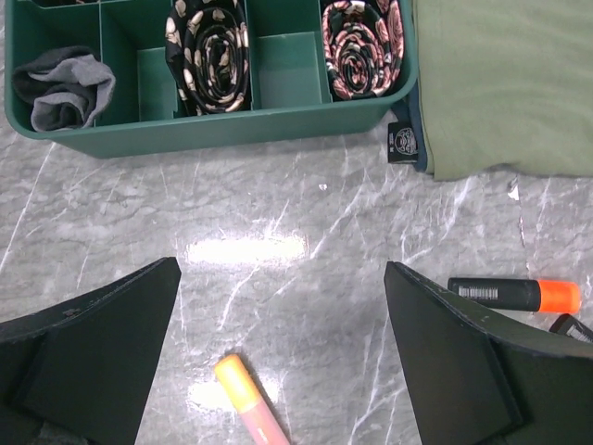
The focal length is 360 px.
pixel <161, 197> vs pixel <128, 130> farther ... Pixel <161, 197>
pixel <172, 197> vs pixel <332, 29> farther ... Pixel <172, 197>
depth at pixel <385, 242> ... 0.331 m
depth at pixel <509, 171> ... 0.336 m
